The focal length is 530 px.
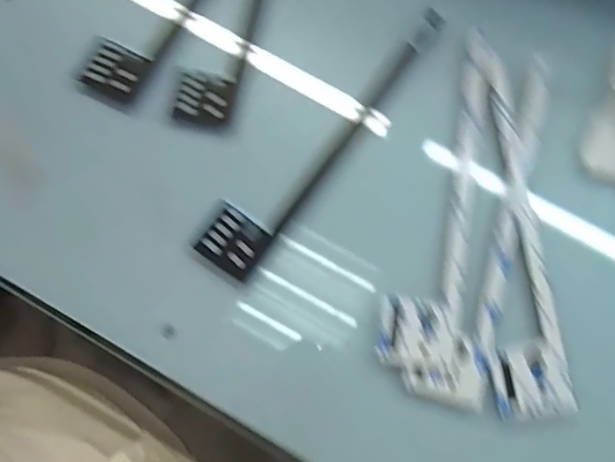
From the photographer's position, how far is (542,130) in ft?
1.109

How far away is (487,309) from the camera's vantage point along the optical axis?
31.0cm

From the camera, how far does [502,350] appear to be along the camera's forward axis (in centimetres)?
30.5

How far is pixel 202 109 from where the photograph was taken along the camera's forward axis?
0.341 metres

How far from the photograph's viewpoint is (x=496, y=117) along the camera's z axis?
0.342 m

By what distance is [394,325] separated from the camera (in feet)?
1.010

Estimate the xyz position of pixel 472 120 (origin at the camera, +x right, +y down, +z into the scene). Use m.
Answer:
(0.108, -0.072, 0.342)

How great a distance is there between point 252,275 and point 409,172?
0.379 feet

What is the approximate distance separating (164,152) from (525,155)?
0.231m

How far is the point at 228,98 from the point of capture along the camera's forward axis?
0.344 meters

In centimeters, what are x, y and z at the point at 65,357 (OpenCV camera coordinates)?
(-17.6, 9.2, 39.7)

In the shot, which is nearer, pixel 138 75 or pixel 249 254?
pixel 249 254

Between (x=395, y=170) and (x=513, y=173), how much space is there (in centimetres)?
7.6

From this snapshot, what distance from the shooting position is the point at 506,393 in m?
0.300

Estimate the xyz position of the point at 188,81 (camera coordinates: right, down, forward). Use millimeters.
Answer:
(-75, -95, 343)

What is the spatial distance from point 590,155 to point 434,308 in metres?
0.144

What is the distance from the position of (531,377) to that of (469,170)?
0.425ft

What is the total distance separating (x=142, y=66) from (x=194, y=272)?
0.458ft

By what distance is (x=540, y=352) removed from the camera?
30.3cm

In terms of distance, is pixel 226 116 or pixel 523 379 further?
pixel 226 116

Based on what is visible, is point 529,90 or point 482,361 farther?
point 529,90
